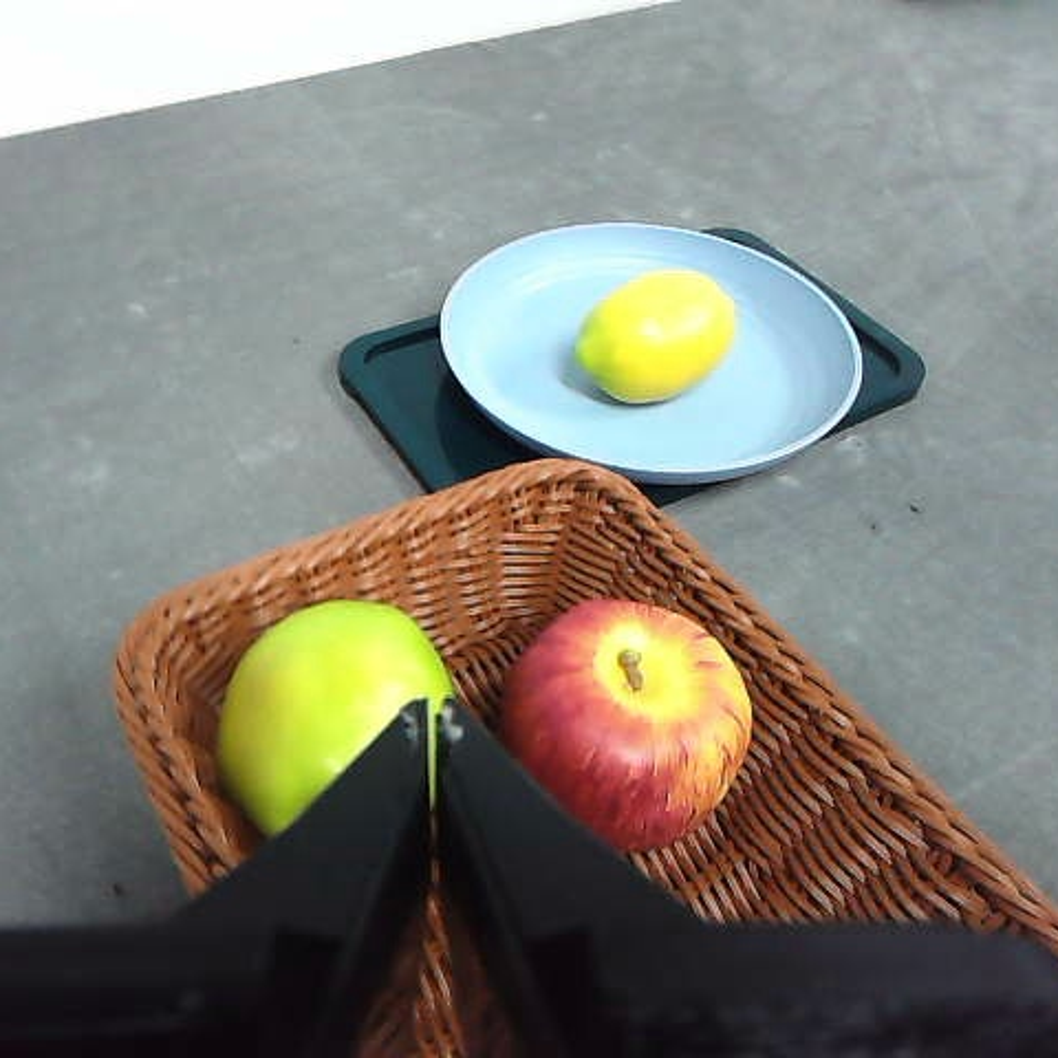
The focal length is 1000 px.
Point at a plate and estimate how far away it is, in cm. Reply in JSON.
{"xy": [785, 380], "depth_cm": 51.3}
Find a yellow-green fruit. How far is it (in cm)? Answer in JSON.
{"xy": [660, 331], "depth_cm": 46.4}
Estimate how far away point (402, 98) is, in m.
0.737
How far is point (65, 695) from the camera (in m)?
0.378
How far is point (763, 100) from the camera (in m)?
0.749
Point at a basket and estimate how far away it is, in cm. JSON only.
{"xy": [829, 827], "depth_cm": 30.6}
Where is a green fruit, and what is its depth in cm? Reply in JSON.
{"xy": [316, 688], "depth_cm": 28.4}
